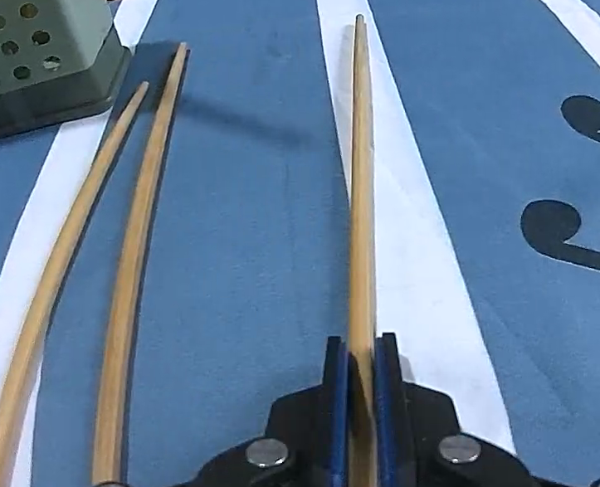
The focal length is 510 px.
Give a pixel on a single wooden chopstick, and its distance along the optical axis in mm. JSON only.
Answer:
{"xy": [361, 185], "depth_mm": 170}

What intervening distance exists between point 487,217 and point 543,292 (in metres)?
0.032

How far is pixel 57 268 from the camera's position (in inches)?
6.54

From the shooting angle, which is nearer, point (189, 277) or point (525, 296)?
point (525, 296)

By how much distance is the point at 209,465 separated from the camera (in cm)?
7.7

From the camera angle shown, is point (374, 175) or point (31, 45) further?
point (31, 45)

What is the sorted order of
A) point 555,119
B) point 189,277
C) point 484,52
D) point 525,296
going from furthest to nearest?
point 484,52 > point 555,119 > point 189,277 > point 525,296

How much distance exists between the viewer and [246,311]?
149 mm

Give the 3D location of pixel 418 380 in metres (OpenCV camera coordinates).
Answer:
(0.030, 0.036, 0.128)

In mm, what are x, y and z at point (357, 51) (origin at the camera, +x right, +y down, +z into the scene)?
(26, -91, 228)

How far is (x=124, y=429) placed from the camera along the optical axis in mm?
130

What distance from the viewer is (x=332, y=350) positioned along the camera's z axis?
11.5 cm

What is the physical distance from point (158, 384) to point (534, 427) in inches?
4.03

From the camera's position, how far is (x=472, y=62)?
0.215 m

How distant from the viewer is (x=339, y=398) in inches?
3.83

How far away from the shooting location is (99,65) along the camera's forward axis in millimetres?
222

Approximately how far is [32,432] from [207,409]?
0.189 feet

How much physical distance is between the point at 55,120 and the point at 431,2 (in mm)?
212
